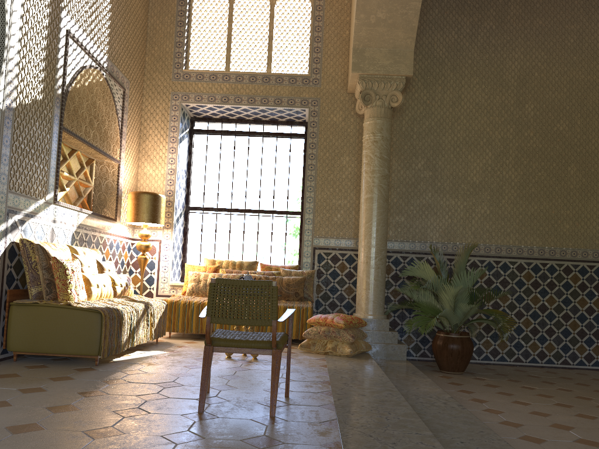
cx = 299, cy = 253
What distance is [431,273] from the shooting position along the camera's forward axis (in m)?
9.83

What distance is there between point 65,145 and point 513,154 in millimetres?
8896

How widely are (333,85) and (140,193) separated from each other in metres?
4.75

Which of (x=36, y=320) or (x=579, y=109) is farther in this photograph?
(x=579, y=109)

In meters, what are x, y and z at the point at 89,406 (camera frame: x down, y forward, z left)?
(1.37, 4.64, 1.88)

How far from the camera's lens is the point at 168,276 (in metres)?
11.2

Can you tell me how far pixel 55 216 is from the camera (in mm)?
7799

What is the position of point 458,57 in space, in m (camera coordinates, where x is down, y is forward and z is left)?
(-4.29, 11.29, -3.48)

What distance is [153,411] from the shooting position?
455 centimetres

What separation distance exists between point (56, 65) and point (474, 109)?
8213mm

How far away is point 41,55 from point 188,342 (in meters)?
5.11

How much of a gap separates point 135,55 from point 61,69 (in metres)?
3.37

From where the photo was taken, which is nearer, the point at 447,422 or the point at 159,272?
the point at 447,422

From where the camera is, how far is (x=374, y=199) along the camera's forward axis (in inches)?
404

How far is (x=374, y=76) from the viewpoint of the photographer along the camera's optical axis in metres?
10.3

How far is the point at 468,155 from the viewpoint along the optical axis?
11177 millimetres

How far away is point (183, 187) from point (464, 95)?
6593mm

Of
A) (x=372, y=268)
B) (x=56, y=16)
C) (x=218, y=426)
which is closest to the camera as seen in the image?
(x=218, y=426)

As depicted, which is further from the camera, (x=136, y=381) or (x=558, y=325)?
(x=558, y=325)

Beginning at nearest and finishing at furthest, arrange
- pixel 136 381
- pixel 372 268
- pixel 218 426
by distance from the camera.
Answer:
1. pixel 218 426
2. pixel 136 381
3. pixel 372 268

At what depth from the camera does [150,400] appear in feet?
16.3

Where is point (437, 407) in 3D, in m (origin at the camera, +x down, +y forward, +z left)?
(1.81, 6.08, -1.62)

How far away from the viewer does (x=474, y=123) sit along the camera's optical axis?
11222mm
